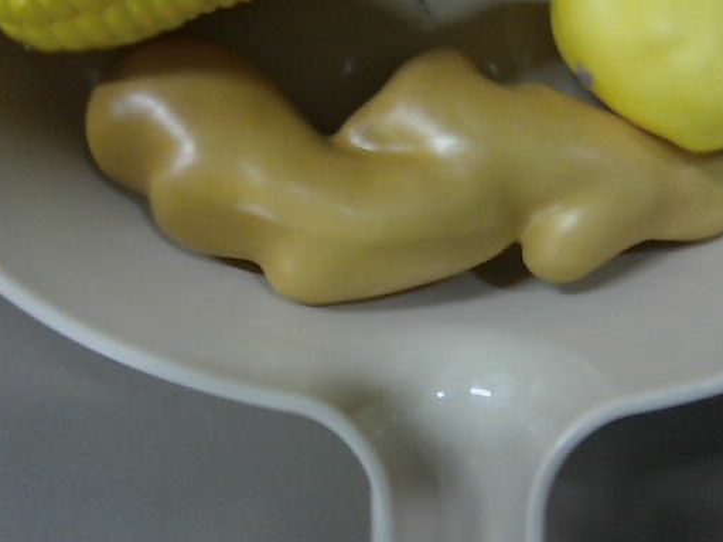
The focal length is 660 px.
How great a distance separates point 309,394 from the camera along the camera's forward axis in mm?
126

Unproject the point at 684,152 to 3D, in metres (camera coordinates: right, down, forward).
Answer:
(0.070, -0.026, 0.140)

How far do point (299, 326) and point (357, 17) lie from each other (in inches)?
3.15

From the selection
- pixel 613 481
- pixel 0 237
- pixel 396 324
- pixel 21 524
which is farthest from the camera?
pixel 21 524

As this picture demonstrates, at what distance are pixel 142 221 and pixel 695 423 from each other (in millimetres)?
143

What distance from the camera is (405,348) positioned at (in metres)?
0.142

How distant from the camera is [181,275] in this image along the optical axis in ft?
0.468

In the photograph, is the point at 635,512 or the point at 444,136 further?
the point at 635,512

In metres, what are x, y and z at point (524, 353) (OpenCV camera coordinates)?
(0.035, 0.018, 0.140)

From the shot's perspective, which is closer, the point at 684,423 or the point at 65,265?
the point at 65,265

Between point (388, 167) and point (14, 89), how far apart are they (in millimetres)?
83

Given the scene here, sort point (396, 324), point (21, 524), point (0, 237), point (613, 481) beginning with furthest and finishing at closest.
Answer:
point (21, 524)
point (613, 481)
point (396, 324)
point (0, 237)

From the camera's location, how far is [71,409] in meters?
0.184

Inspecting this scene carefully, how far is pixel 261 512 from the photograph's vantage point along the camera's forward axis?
18.0 cm

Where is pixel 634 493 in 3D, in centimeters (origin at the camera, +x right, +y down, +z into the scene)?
(7.1, 5.8, 16.7)

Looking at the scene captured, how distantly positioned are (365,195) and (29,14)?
0.071m

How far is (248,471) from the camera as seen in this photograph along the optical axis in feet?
0.587

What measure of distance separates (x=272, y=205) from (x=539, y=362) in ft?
0.215

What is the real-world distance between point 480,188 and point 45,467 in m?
0.143

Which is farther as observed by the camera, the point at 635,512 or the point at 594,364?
the point at 635,512

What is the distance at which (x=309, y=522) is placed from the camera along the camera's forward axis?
178 mm

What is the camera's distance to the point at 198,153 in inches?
5.47

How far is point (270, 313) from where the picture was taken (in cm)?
14.3
